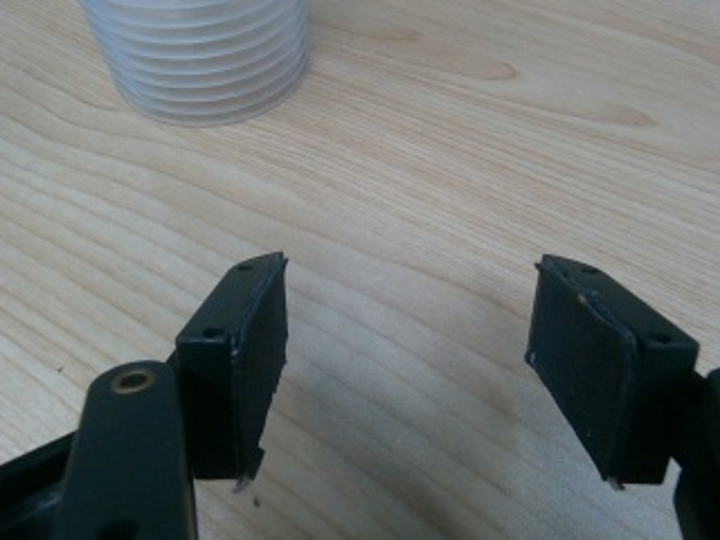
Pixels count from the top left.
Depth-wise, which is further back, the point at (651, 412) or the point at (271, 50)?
The point at (271, 50).

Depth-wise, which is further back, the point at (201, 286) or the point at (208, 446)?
The point at (201, 286).

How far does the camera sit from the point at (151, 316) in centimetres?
About 12.4 centimetres.

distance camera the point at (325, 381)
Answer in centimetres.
About 11.6 centimetres.

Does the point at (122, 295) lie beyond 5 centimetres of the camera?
Yes.

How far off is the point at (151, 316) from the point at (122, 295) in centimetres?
About 1.1 centimetres.

